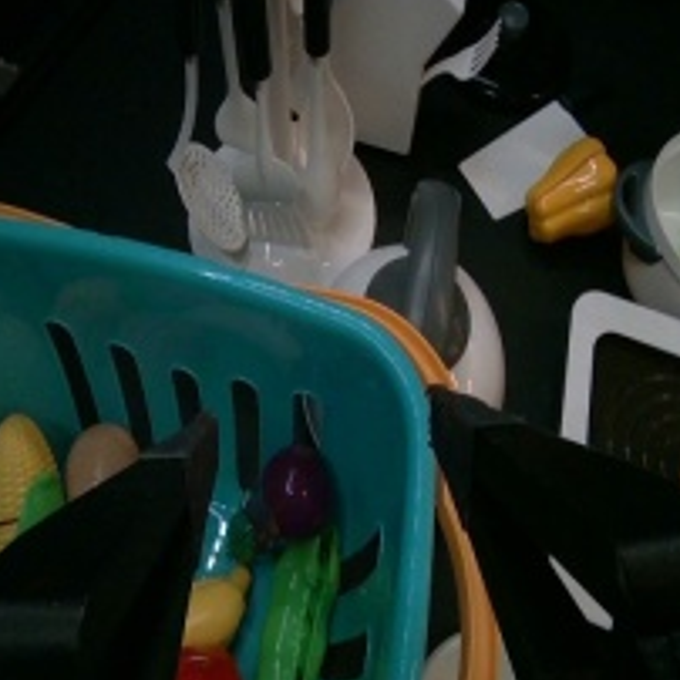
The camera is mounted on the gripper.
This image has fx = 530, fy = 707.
Along the optical axis, what's the offset from the spot at pixel column 287, row 375 to the white rack at column 348, row 220 in cm? 15.6 centimeters
In this image, which is closer: the spot at pixel column 560, row 264 or the spot at pixel column 69, row 38? The spot at pixel column 560, row 264
Guess how far the spot at pixel column 281, row 584 is from the lens. Give it in cm. 27.3 centimeters
Is the spot at pixel column 173, row 341 nearer than 40 centimeters to the camera or not? Return a boolean. True
Need depth of the spot at pixel column 15, row 129 from the camera. Give it in cm. 43.1 centimeters
How far from the camera would you say the spot at pixel column 109, row 314 is in cm? 24.4 centimeters
